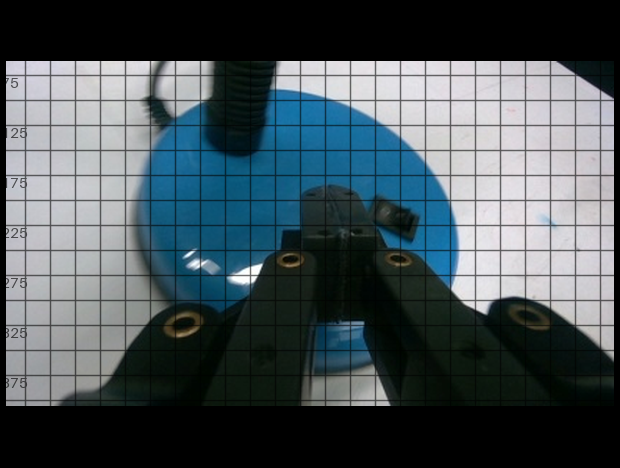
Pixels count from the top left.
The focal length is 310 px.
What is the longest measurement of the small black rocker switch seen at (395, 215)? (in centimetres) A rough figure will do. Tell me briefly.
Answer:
About 2 cm.
